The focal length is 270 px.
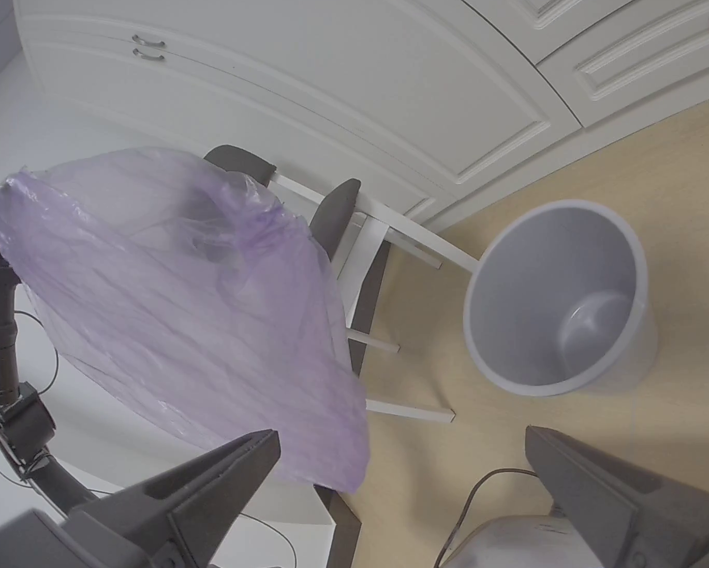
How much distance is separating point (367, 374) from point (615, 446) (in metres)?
0.905

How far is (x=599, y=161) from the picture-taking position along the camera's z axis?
41.6 cm

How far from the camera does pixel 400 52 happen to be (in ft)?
1.363

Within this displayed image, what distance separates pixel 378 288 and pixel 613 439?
42.15 inches

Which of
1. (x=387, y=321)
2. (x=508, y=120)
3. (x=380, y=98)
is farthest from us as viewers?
(x=387, y=321)

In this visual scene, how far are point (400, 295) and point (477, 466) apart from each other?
0.699 metres

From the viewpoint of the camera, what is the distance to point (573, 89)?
0.338 meters

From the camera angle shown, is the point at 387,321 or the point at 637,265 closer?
the point at 637,265

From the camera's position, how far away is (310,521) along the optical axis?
688 mm

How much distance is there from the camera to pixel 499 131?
499 millimetres

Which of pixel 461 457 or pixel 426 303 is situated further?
pixel 426 303

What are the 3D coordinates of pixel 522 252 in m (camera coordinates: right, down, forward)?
(0.235, -0.047, 0.330)

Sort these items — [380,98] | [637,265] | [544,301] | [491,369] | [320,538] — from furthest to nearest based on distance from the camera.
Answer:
[320,538], [380,98], [544,301], [491,369], [637,265]

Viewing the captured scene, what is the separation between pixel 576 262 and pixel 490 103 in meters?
0.375

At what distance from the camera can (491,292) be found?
13.91 inches

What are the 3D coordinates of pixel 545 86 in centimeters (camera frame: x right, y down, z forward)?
(34.4, -38.7, 36.2)

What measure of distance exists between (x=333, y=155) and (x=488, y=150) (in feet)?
1.382

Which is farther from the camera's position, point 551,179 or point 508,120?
point 551,179

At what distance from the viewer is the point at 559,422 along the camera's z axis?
338 millimetres

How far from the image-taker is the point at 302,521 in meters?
0.676

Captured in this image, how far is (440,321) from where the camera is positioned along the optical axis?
76.3cm

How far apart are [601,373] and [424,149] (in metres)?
0.629

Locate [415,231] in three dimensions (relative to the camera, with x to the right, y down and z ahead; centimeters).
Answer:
(10.2, -8.9, 43.7)
